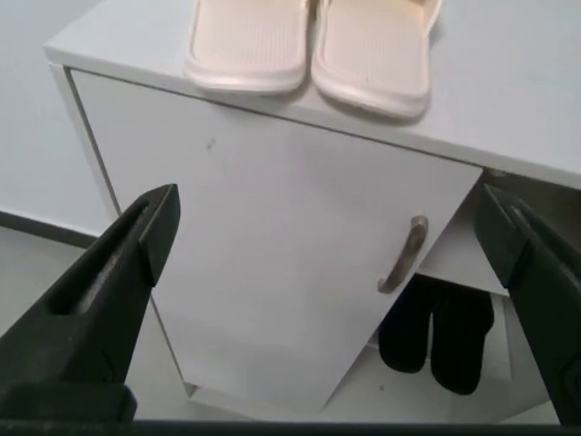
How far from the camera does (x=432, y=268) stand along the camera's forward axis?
16.32 inches

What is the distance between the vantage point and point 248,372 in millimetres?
640

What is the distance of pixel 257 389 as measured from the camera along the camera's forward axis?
2.263 feet

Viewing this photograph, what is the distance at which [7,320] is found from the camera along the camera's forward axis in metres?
0.822

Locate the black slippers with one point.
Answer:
[437, 326]
